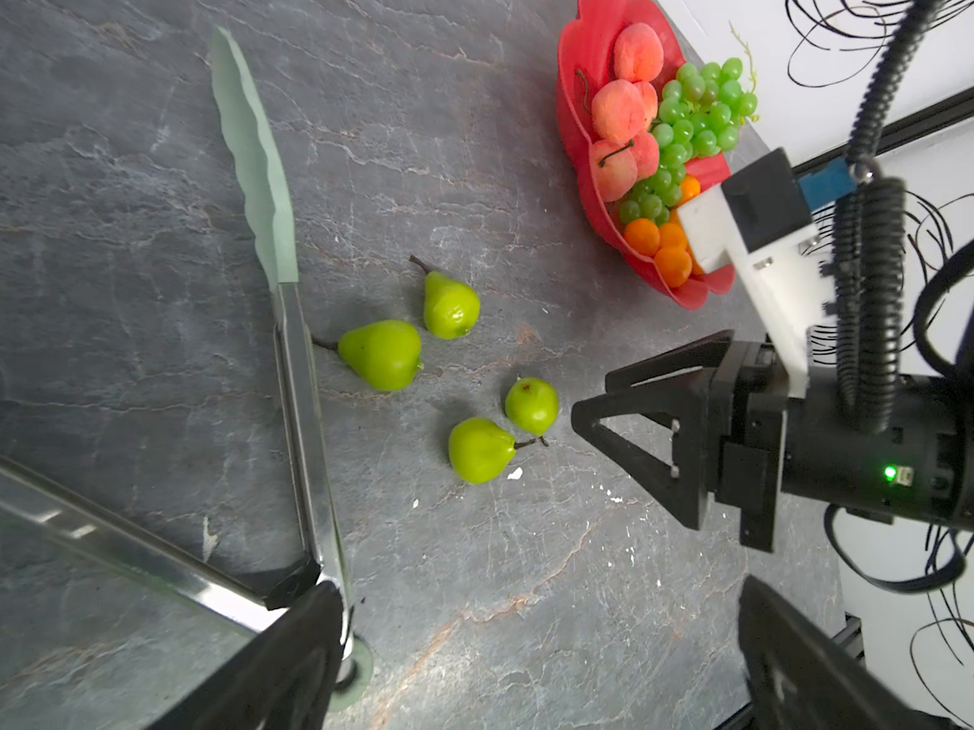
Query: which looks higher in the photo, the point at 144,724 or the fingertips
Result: The fingertips are higher in the photo.
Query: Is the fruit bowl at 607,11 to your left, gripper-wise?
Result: No
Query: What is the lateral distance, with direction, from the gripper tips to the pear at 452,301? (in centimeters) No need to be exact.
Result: For the fingers to line up with the pear at 452,301, the hand should shift 4 cm to the left.
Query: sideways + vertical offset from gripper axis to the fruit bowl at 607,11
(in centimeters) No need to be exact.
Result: The sideways and vertical offset from the gripper's axis to the fruit bowl at 607,11 is 5 cm to the right and 16 cm up.
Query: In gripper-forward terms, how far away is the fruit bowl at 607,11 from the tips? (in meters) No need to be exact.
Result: The along-axis distance from the fingertips to the fruit bowl at 607,11 works out to 0.35 m.
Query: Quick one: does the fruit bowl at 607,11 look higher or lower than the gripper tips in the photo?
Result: In the photo, the fruit bowl at 607,11 appears higher than the gripper tips.
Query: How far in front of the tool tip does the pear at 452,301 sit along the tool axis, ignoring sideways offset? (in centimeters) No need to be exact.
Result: In the gripper's forward direction, the gap from the tips to the pear at 452,301 measures 14 cm.
